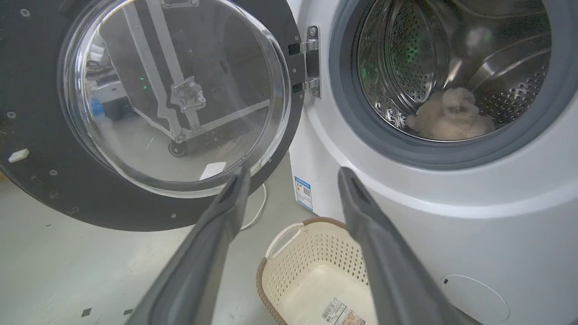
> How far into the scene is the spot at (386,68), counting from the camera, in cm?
70.0 centimeters from the camera.
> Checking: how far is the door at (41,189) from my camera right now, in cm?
That's 27.7 centimeters.
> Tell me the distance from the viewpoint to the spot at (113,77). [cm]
Roughly 31.1 centimeters.
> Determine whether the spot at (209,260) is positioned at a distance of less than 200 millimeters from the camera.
yes
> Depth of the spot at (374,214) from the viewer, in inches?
It's roughly 3.1 inches from the lens.
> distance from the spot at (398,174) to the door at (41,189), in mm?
Estimated: 566 millimeters.
